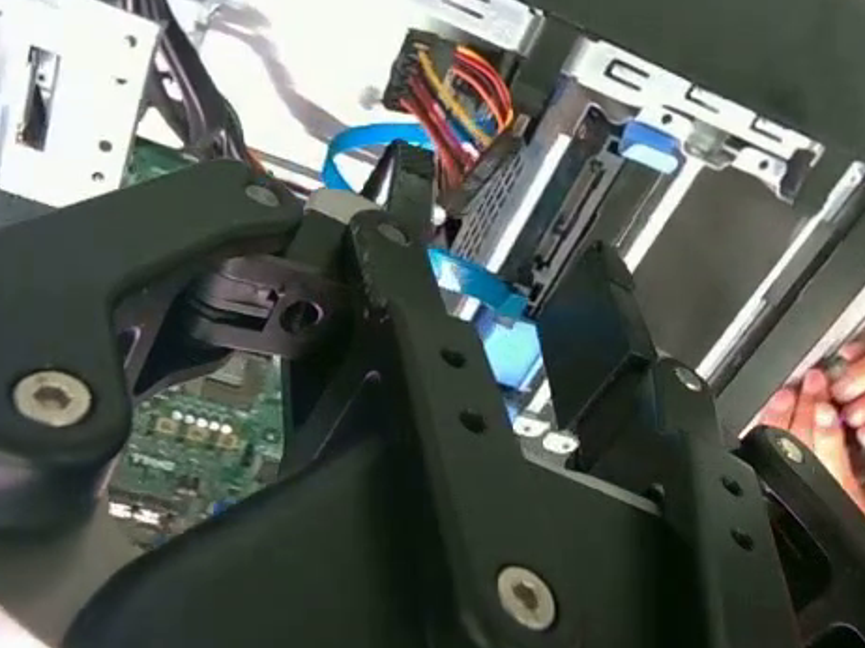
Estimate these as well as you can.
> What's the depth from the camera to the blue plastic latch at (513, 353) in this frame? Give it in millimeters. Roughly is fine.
252 millimeters
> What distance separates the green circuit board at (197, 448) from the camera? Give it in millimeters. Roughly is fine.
454 millimeters
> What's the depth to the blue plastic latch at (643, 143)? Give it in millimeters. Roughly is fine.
212 millimeters
